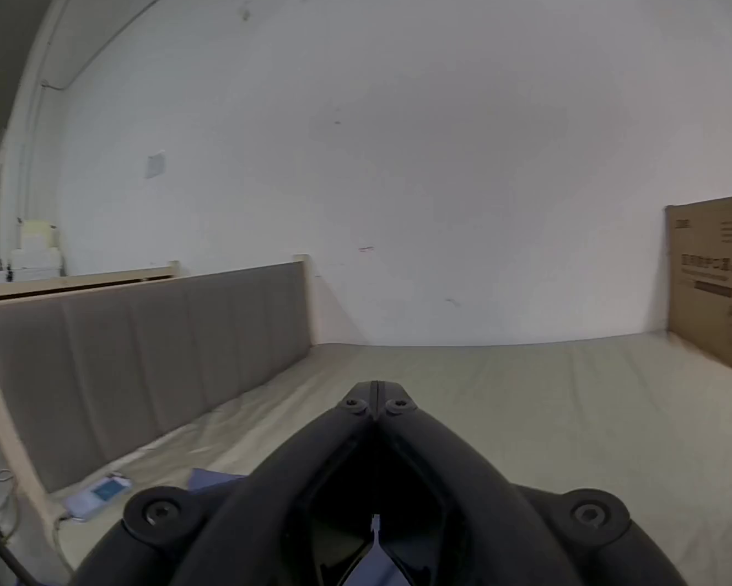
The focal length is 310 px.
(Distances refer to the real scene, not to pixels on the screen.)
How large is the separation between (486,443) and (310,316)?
89.5cm

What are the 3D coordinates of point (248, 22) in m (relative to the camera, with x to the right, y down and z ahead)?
(-0.698, -1.494, 1.227)

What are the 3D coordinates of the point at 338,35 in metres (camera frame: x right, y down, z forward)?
(-0.142, -1.175, 1.100)

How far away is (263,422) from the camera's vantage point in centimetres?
69.9

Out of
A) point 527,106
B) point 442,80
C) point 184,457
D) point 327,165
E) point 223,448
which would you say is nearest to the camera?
point 184,457

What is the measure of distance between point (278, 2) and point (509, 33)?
1.247 meters

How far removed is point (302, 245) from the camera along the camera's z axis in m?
1.325

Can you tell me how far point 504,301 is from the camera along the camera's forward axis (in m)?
1.093

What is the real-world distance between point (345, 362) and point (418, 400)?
38.5 cm

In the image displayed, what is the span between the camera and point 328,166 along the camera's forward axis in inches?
48.36

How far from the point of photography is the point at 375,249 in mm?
1225

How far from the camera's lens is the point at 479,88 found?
972 mm

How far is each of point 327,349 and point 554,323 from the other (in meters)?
0.895

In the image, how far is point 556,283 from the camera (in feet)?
3.335

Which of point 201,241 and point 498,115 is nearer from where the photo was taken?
point 498,115

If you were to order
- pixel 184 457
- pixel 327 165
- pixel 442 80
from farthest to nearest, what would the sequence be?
pixel 327 165, pixel 442 80, pixel 184 457

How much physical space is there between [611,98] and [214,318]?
158.3 centimetres

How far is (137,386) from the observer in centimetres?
54.2

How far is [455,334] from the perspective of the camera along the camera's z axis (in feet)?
3.858

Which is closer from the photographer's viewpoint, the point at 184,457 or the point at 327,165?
the point at 184,457

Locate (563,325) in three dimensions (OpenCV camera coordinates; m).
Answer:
(0.738, 0.143, 1.030)

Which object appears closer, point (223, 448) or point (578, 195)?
point (223, 448)

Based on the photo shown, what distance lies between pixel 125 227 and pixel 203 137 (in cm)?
99.1
